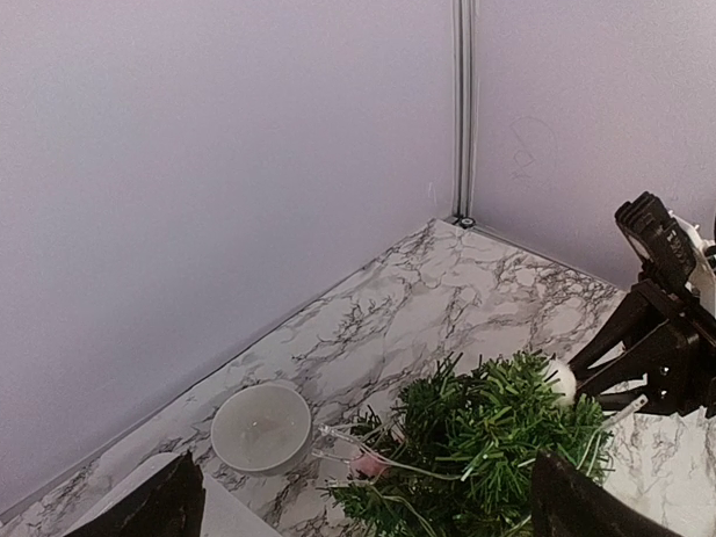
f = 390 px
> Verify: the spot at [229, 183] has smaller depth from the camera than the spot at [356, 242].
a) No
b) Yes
b) Yes
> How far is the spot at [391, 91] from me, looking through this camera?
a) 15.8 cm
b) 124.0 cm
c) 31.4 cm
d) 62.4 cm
d) 62.4 cm
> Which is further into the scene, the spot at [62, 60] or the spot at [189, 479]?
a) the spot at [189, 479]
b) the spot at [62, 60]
b) the spot at [62, 60]
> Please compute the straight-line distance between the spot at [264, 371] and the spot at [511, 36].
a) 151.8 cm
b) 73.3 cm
b) 73.3 cm
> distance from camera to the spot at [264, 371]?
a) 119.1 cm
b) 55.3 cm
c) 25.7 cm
b) 55.3 cm
